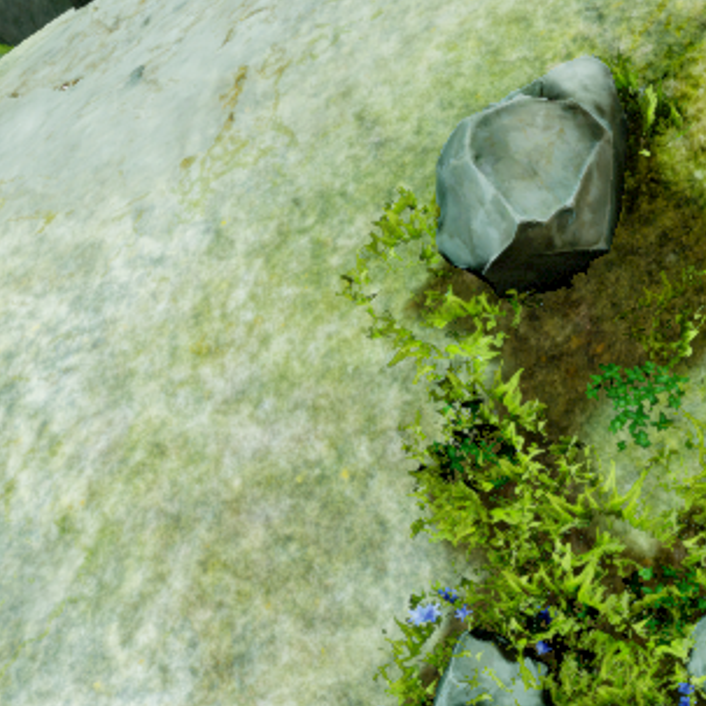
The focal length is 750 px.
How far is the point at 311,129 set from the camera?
5.71 m

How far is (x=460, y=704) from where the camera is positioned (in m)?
3.99

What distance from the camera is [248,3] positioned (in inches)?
263

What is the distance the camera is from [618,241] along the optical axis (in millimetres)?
4542

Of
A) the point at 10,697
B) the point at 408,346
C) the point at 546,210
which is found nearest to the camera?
the point at 546,210

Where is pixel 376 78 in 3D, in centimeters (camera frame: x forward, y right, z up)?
(560, 21, 202)

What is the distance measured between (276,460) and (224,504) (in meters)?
0.44

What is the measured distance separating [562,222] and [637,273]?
91cm

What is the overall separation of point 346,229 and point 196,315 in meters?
1.23

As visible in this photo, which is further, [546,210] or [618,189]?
[618,189]

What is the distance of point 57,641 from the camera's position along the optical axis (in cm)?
501

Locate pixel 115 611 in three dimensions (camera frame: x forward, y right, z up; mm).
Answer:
(4958, -1482, -1664)

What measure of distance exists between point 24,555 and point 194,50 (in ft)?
14.0

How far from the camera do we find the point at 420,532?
4.59 metres

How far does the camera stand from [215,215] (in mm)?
5757

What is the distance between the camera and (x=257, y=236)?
218 inches

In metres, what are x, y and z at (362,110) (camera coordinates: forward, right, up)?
(5.55, 0.10, 1.76)

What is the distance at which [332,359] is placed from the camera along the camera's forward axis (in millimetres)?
5025

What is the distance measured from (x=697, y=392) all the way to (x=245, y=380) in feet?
9.64

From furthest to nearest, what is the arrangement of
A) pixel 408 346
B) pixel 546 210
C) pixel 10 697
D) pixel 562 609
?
pixel 10 697
pixel 408 346
pixel 562 609
pixel 546 210

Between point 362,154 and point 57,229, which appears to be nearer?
point 362,154

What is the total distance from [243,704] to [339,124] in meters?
3.98

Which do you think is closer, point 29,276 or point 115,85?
point 29,276
